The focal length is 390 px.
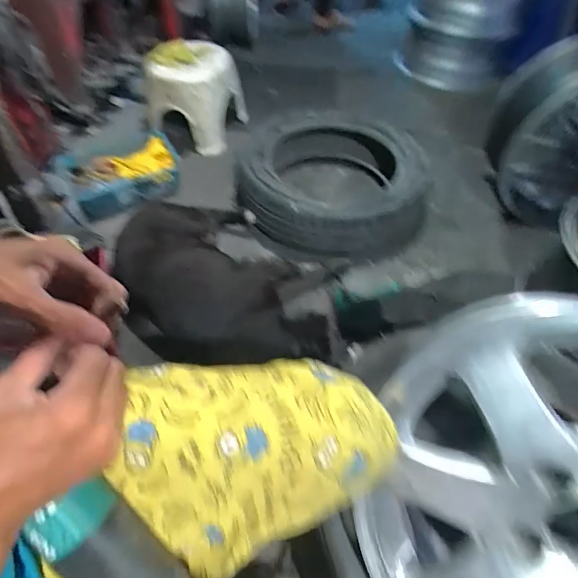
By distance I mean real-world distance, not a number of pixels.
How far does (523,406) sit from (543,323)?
80 mm

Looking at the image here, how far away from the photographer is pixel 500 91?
1.025 meters

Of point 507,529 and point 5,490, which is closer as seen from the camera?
point 5,490

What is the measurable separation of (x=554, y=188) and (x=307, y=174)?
70.9cm

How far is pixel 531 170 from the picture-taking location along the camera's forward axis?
1.036 metres

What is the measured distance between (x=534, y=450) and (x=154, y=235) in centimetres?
81.1

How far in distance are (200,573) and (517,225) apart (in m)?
1.224

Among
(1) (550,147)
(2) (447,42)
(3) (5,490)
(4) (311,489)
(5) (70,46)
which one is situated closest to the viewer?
(3) (5,490)

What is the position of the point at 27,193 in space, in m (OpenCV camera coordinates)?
(-0.485, -0.177, 0.715)

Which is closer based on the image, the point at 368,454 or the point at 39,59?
the point at 368,454

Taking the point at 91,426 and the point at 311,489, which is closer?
the point at 91,426

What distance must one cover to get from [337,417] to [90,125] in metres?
1.483

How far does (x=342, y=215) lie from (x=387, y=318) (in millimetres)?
254

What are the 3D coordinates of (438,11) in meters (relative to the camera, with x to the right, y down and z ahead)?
(0.585, -1.082, 1.505)

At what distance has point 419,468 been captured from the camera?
0.389 meters

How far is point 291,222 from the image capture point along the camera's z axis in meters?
0.947

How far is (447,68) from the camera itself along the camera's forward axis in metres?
1.828

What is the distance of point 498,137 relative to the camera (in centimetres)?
111.5

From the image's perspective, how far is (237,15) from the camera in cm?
184.8

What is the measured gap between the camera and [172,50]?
4.155 ft

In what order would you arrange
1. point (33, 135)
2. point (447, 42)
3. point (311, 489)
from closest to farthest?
point (311, 489) → point (33, 135) → point (447, 42)

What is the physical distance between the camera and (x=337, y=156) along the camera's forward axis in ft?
4.226

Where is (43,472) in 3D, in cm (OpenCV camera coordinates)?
(-14.5, 10.8, 22.8)
